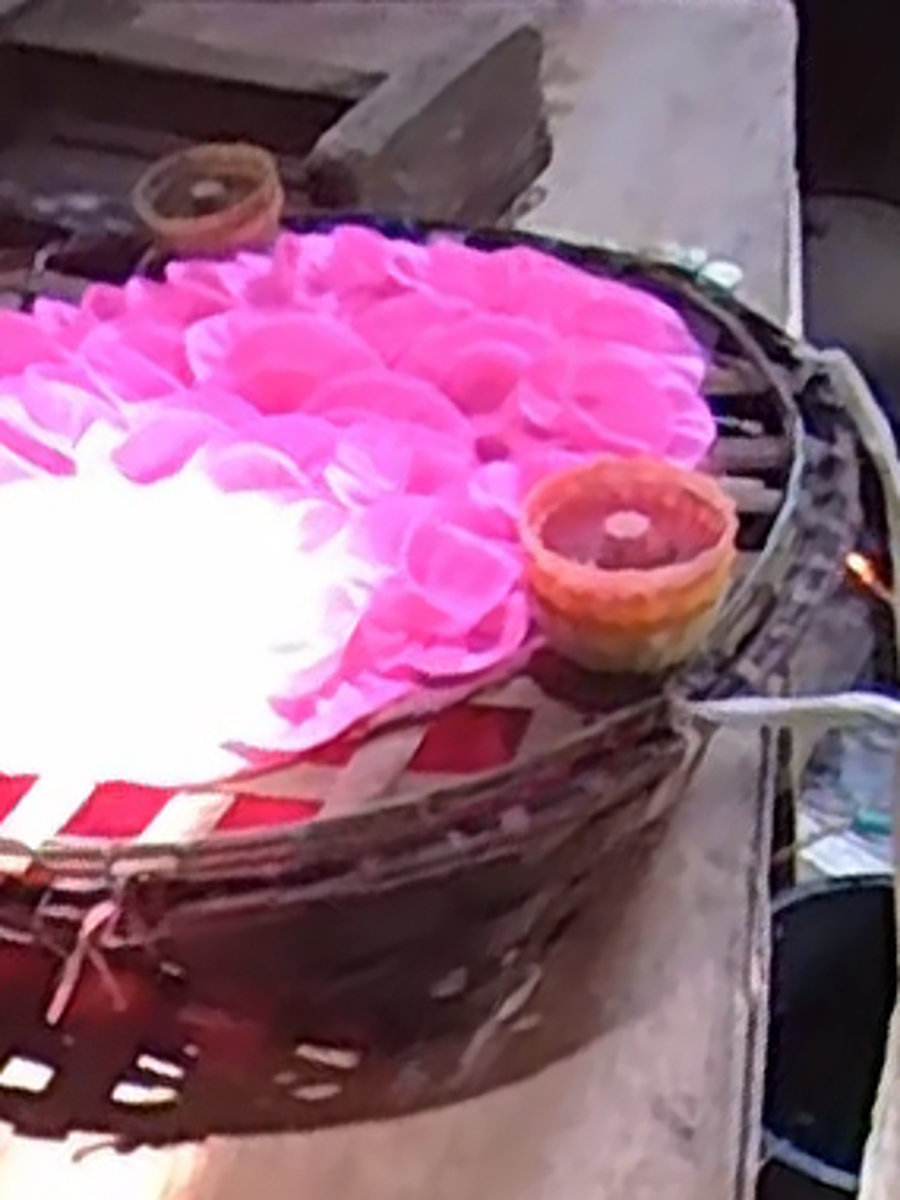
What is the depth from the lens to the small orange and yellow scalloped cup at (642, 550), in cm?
57.8
